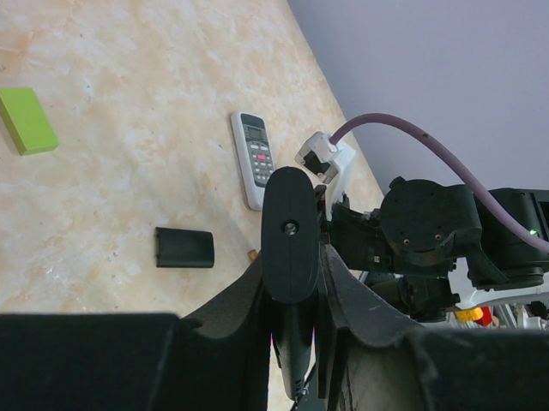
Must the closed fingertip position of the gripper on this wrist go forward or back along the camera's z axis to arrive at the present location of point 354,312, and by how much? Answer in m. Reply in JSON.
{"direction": "back", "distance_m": 0.061}

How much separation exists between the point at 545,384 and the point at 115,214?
14.01 inches

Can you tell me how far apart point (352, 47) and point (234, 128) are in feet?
1.321

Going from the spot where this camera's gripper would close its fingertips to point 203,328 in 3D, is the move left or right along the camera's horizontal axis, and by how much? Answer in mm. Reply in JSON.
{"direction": "left", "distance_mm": 24}

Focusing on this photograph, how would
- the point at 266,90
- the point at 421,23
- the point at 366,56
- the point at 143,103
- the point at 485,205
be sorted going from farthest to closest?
the point at 366,56 → the point at 421,23 → the point at 266,90 → the point at 143,103 → the point at 485,205

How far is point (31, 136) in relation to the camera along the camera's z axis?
0.979 ft

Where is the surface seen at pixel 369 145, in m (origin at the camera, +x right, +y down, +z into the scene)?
(0.214, -0.136, 0.822)

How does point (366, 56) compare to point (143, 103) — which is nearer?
point (143, 103)

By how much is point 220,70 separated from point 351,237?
306 mm

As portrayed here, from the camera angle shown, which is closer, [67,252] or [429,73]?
[67,252]

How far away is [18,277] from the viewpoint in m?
0.278

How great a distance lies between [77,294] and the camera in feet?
0.993

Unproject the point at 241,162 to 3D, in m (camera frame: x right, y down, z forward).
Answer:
(-0.041, -0.056, 0.480)

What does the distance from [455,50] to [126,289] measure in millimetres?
673

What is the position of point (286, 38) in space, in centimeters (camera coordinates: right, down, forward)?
(2.4, -30.8, 67.8)

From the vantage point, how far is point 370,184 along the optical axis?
76.7cm

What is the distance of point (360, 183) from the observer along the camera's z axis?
0.735 meters

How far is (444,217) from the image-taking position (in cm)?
25.8

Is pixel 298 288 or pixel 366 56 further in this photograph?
pixel 366 56

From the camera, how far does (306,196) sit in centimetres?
9.8

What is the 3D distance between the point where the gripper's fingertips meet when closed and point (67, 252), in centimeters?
23.7

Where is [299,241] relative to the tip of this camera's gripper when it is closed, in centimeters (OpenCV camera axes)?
(-0.4, -1.0, -5.7)

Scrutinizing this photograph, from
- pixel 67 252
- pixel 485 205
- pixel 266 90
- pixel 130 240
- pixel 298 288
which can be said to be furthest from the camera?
pixel 266 90

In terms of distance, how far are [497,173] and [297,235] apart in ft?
2.531

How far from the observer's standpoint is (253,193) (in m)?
0.470

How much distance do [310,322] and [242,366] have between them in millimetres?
35

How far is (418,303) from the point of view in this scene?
0.530m
